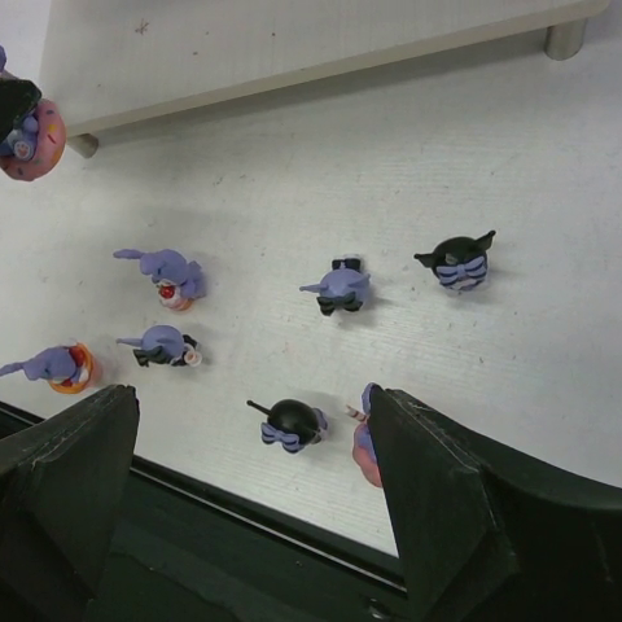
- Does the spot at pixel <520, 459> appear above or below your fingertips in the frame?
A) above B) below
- B
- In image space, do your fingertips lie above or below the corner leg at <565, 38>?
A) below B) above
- A
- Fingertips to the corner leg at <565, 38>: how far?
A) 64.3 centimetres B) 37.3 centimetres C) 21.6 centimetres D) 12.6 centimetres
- B
